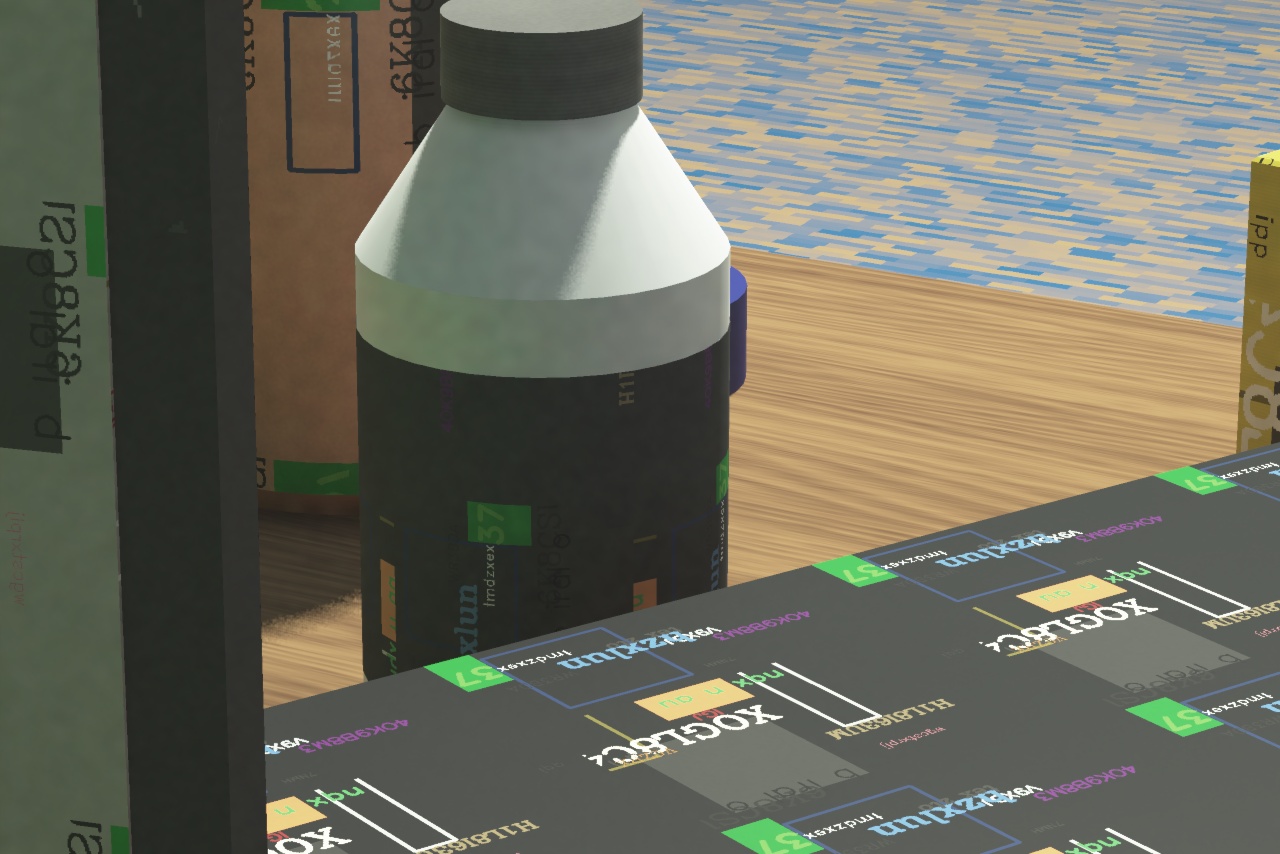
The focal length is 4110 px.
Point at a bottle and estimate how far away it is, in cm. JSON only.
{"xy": [538, 350], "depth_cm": 59.4}
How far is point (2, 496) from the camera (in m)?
0.338
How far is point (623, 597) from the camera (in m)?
0.609
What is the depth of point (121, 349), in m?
0.331
